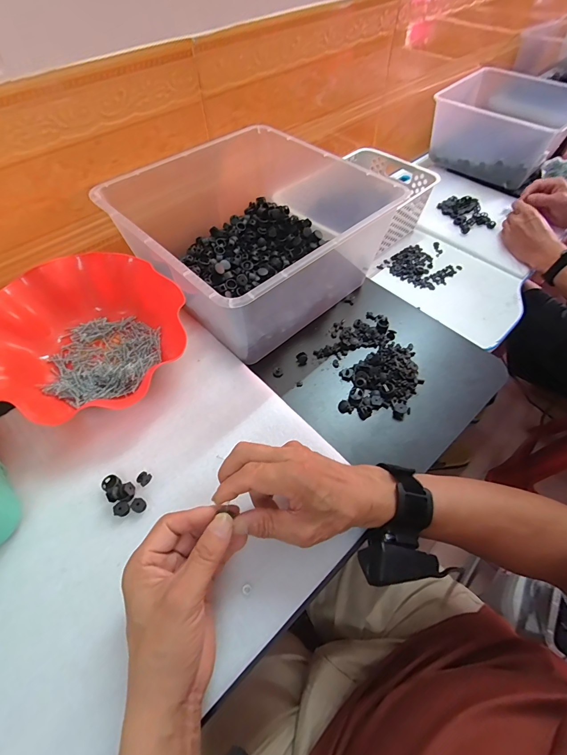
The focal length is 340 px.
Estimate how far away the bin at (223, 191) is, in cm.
49.3
